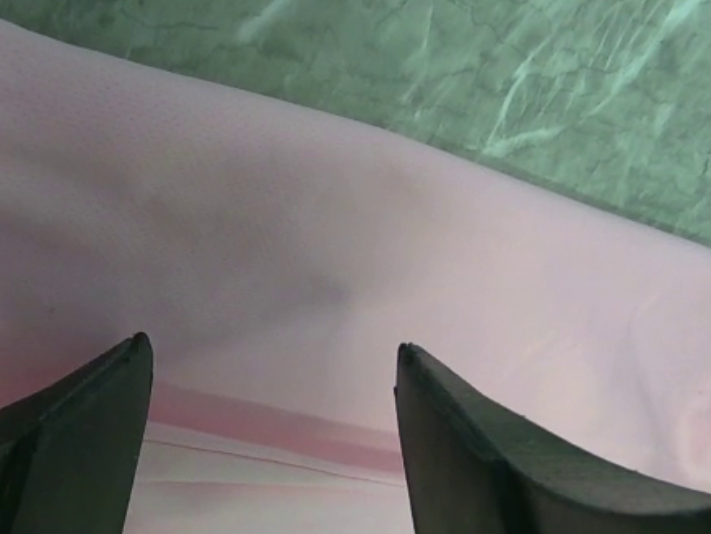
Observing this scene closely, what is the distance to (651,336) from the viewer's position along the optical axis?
0.918 ft

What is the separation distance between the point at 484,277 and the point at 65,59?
0.464 feet

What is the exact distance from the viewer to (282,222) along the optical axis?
0.536 ft

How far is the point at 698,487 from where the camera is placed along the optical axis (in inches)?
14.54

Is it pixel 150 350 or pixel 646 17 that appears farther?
pixel 646 17

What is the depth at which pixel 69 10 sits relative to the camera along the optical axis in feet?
0.389

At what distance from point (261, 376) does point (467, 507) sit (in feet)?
0.334

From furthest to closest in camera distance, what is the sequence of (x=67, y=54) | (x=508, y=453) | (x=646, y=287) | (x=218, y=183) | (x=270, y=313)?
(x=646, y=287) → (x=270, y=313) → (x=218, y=183) → (x=67, y=54) → (x=508, y=453)

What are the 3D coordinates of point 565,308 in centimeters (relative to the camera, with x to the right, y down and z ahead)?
(7.7, 1.5, 24.1)

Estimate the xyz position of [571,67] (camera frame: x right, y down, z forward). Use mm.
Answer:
(63, -59, 195)

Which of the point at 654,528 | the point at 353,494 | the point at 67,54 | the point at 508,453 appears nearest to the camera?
the point at 654,528

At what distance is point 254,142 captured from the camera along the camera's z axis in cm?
15.0

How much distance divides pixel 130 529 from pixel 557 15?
190 mm

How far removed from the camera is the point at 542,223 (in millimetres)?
216

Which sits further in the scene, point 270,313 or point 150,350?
point 270,313

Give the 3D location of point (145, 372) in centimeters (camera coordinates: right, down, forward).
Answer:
(-4.8, 2.4, 14.1)

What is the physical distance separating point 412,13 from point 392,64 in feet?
0.041

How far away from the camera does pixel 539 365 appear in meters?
0.248

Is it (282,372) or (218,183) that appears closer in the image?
(218,183)

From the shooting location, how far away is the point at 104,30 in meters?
0.123

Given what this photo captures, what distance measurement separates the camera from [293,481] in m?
0.206

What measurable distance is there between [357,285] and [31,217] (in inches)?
3.56

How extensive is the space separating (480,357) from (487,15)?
114mm
